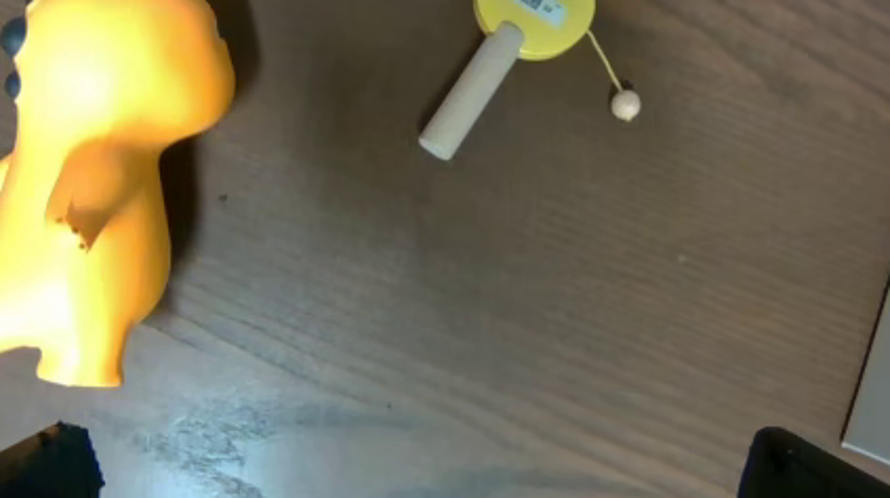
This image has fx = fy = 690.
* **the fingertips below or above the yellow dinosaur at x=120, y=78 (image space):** below
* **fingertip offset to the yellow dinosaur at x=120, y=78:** 90 mm to the left; 19 mm up; 140 mm forward
